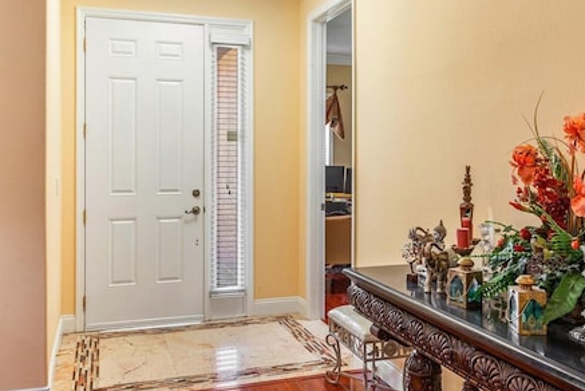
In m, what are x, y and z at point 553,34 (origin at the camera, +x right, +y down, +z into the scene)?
(0.95, -0.59, 2.04)

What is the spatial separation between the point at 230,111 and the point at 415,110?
195 cm

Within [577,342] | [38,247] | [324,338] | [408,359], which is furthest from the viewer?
[324,338]

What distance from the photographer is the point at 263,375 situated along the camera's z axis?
3.41 meters

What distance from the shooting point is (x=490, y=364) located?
1.60m

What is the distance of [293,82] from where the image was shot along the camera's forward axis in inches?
182

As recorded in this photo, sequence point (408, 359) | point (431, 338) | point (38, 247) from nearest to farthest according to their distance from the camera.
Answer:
point (431, 338) < point (408, 359) < point (38, 247)

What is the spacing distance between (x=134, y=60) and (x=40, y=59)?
144 centimetres

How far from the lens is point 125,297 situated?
4.31 m

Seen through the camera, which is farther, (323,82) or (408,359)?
(323,82)

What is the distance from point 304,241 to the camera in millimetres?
4579

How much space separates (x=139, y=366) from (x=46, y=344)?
2.57 feet

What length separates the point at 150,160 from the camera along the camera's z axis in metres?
4.30

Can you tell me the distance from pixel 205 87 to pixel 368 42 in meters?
1.50

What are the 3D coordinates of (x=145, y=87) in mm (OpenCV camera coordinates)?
(-1110, -814, 4250)

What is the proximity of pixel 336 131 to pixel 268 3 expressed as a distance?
124 inches

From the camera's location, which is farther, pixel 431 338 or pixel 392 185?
pixel 392 185

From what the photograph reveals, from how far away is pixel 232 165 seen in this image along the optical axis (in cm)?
455

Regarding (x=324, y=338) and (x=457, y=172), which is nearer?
(x=457, y=172)

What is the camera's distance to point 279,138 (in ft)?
15.2

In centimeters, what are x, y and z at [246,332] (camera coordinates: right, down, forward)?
(-33, 100, 422)

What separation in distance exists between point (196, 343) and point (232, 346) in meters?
0.26

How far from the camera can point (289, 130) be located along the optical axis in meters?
4.64
